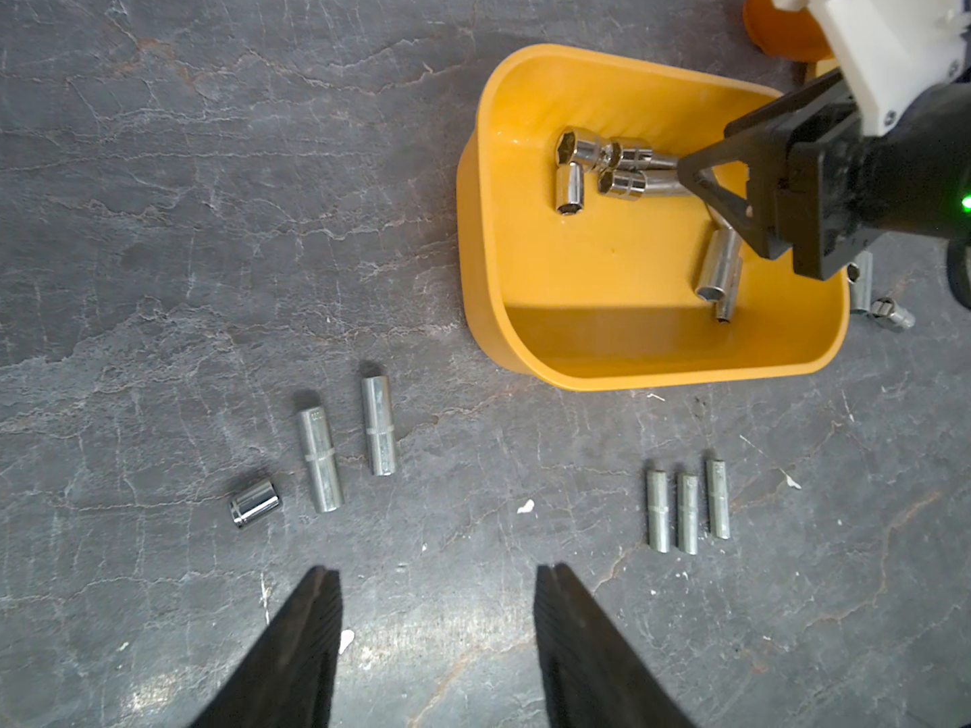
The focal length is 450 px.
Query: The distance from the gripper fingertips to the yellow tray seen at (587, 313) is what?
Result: about 0.228 m
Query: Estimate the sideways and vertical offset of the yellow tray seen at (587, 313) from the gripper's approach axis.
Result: right: 0.097 m and down: 0.037 m
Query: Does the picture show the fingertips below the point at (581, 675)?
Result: no
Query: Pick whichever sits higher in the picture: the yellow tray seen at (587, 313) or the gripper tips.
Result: the yellow tray seen at (587, 313)
